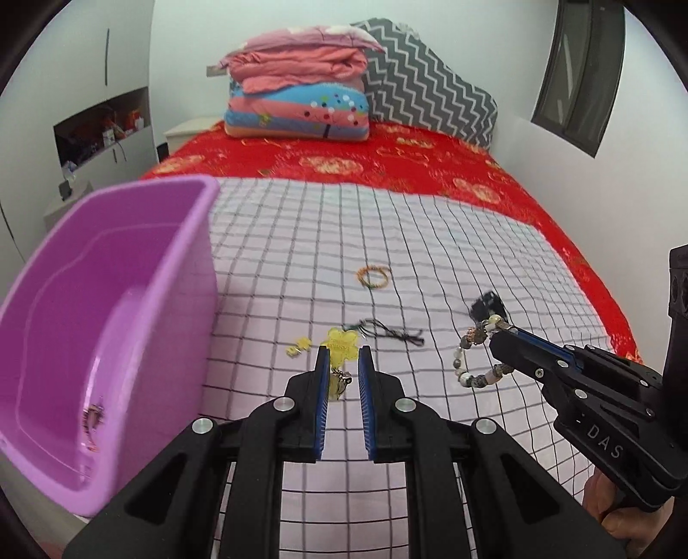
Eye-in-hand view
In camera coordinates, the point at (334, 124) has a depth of 0.94 m.
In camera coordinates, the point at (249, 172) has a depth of 0.72 m.
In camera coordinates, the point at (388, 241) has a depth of 0.55 m.
